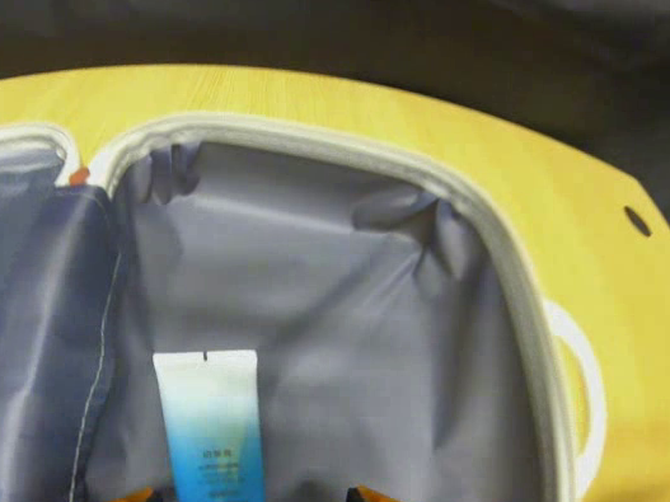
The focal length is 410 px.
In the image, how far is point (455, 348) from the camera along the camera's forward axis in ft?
0.612

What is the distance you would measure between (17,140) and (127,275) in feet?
0.380

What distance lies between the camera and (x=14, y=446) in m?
0.077

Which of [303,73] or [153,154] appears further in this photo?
[303,73]

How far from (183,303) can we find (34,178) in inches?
4.62

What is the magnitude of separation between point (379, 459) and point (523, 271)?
0.117 meters

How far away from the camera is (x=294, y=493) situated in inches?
5.51

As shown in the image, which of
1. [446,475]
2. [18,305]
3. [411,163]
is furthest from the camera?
[411,163]

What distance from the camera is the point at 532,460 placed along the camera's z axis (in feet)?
0.419

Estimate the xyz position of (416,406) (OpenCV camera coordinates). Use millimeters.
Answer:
(42, 82, 178)

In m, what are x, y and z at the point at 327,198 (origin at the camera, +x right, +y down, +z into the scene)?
(-0.004, -0.034, 0.226)

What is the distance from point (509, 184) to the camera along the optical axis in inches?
13.82

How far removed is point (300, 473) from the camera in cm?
14.7

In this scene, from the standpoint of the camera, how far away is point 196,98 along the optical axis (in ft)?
1.065

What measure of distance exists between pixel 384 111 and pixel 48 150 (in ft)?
0.979

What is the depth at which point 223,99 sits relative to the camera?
1.082 ft

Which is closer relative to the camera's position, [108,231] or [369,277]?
[108,231]

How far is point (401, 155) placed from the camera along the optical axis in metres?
0.207

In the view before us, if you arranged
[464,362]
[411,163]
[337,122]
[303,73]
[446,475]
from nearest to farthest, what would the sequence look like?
1. [446,475]
2. [464,362]
3. [411,163]
4. [337,122]
5. [303,73]

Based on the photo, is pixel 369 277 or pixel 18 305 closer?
pixel 18 305

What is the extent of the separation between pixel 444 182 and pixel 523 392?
0.407 feet

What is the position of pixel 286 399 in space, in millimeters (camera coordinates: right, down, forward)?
(-21, 76, 168)

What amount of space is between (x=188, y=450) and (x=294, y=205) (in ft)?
0.523
